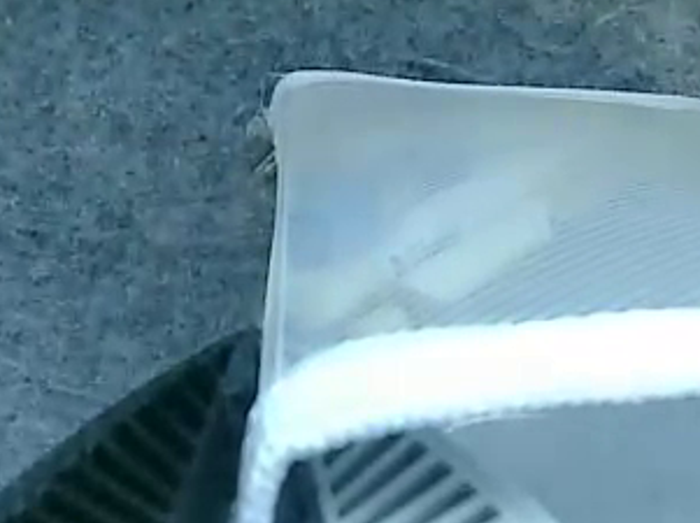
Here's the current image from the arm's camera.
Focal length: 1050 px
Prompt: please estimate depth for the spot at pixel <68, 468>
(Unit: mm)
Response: 106 millimetres.

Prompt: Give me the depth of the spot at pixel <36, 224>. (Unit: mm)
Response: 291 millimetres.

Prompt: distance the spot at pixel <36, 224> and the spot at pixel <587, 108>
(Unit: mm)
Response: 159 millimetres.

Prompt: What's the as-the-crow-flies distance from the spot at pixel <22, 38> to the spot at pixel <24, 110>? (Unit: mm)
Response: 21 millimetres.

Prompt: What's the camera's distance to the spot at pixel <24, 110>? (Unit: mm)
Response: 292 millimetres.

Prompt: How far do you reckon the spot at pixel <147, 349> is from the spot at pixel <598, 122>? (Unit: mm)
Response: 142 millimetres.

